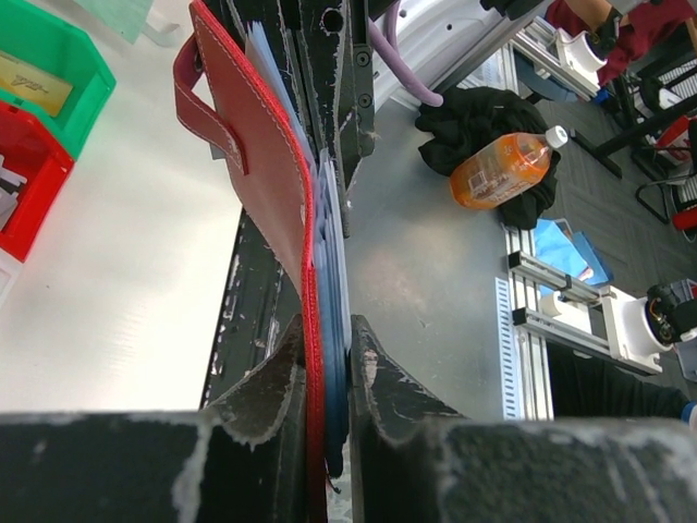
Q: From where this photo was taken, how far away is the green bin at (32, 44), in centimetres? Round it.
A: 49 centimetres
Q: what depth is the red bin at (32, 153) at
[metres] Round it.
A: 0.45 metres
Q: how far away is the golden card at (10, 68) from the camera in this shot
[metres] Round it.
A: 0.50 metres
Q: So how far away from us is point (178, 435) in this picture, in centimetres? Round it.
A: 3 centimetres
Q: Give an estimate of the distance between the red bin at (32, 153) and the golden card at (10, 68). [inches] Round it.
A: 5 inches
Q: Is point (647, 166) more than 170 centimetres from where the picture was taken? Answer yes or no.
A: yes
